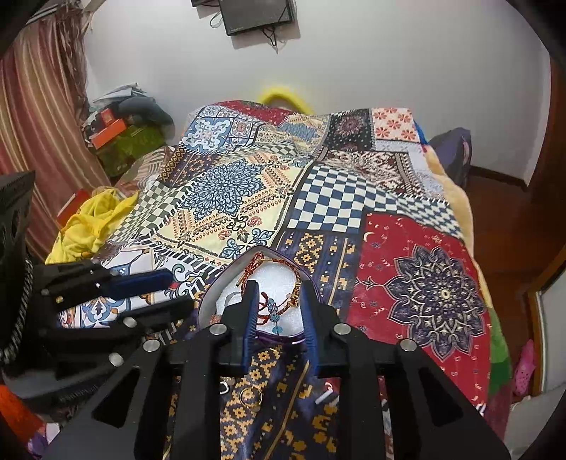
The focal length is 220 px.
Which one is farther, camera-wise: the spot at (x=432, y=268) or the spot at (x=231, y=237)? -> It would be the spot at (x=231, y=237).
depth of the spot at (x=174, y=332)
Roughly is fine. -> Roughly 18 cm.
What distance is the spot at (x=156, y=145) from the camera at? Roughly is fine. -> Estimated at 149 cm.
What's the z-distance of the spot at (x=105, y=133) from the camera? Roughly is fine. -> About 105 cm.
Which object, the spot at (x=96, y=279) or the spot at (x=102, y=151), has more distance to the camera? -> I'd go with the spot at (x=102, y=151).
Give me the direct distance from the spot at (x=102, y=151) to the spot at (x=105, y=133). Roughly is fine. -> Just about 22 cm.
